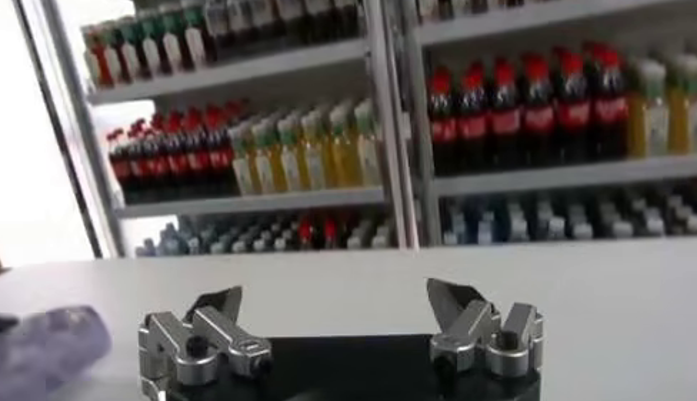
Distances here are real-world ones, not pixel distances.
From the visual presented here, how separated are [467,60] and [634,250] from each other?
2.966 ft

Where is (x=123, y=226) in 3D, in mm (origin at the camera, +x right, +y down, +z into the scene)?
(-1122, 128, 2301)

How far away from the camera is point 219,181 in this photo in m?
1.351

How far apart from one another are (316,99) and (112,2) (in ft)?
3.476

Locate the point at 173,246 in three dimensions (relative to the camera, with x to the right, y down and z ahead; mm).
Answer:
(-539, 140, 1432)

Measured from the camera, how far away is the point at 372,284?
0.592 meters

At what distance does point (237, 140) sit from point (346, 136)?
30.7 centimetres

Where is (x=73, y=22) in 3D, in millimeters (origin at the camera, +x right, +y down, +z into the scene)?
(-1224, -793, 2020)

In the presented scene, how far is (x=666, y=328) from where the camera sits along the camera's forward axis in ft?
1.426

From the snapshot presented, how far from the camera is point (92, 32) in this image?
4.357 feet

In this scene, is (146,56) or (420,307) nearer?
(420,307)

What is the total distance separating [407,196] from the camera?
3.567 feet

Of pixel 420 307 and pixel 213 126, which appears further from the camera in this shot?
pixel 213 126

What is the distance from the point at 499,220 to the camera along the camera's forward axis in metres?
1.264

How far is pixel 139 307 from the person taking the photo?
63.7 cm

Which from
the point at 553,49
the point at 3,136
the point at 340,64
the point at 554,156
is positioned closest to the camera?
the point at 554,156

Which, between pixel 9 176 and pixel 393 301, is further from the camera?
pixel 9 176

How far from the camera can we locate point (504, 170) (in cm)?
112.1

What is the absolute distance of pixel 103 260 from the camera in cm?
82.6

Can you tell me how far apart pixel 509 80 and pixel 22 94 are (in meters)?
2.247

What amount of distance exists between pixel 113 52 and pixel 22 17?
240 millimetres

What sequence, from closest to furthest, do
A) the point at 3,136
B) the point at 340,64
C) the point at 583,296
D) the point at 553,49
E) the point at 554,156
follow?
the point at 583,296
the point at 554,156
the point at 553,49
the point at 340,64
the point at 3,136

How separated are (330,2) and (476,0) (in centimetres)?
34.1
